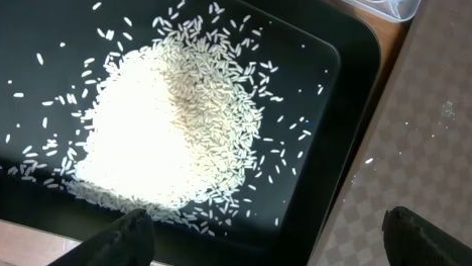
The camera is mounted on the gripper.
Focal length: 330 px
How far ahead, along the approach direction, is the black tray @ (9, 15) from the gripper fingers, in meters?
0.135
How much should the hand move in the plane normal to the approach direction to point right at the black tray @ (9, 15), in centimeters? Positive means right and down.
-15.9, -3.5
